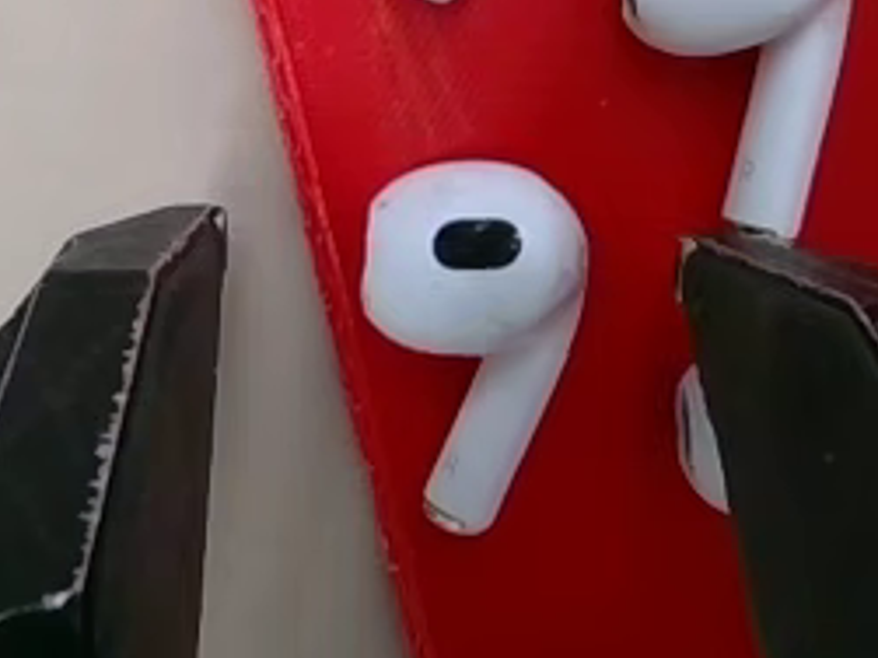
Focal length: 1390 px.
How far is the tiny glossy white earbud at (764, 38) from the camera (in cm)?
10.6
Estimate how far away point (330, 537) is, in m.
0.12
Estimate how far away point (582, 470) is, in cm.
11.4
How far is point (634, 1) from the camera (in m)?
0.11
